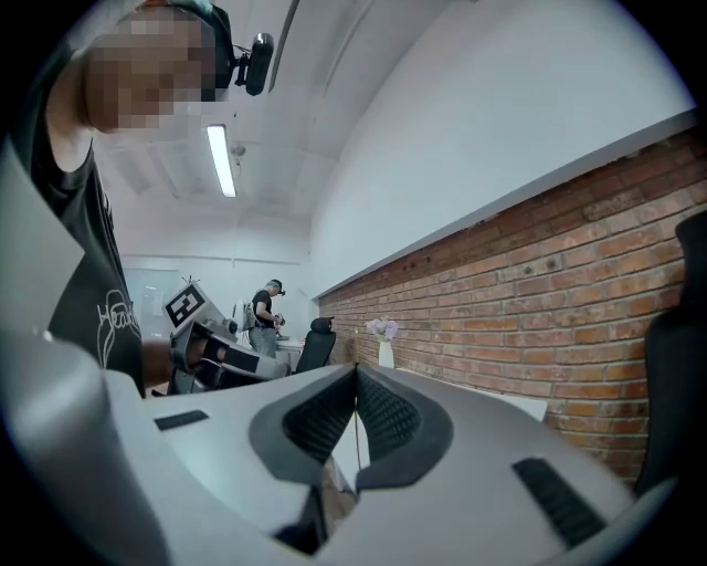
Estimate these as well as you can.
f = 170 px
> Estimate the camera's range to pixel (278, 260). [millimetres] A rough figure will do. Leave out the unit.
3061
> please estimate depth for pixel (294, 135)
[millimetres] A rough figure will do. Leave out the unit.
1582
> Seen from the camera, which is farther off, pixel (351, 135) or pixel (381, 343)?
pixel (351, 135)
> Pixel (462, 220) is how far from the camera, in millimetres? A rough figure will do. Leave out the unit.
563
> Along the viewing direction, how far away is pixel (429, 296), in millimetres? A rough figure will do. Leave out the unit.
843
> What distance is pixel (502, 215) from the camera at, in millimetres? A rough figure will do. Leave out the unit.
501
> how far apart pixel (502, 215) and pixel (462, 220)
[millimetres] A rough figure will do. Leave out the unit.
172
> Length of the straight line joining pixel (381, 343) and pixel (278, 260), in millimetres? A rough figure will do. Leave out the unit.
2856
